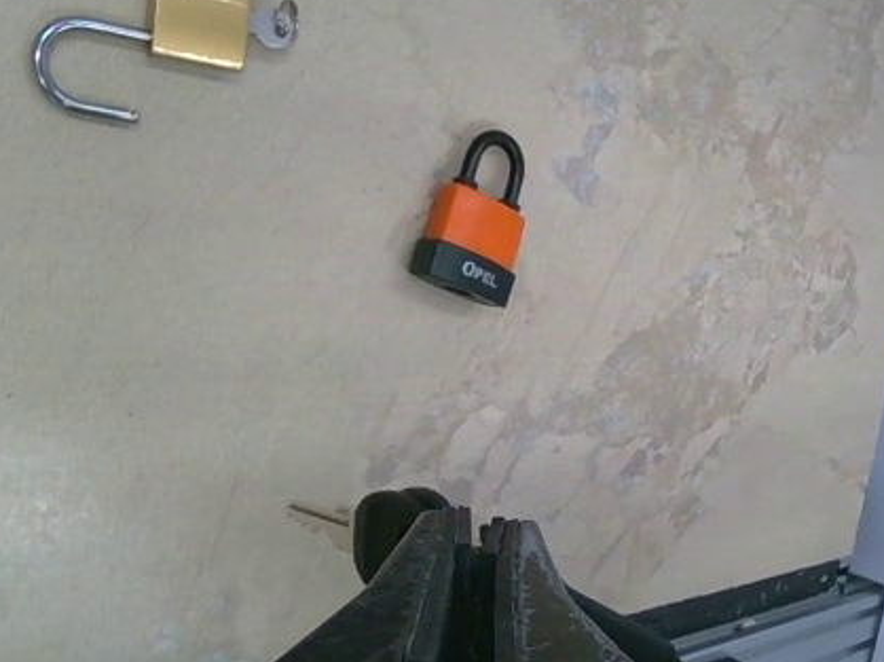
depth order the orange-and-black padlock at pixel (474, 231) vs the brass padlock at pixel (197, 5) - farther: the orange-and-black padlock
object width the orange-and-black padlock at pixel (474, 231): 42 mm
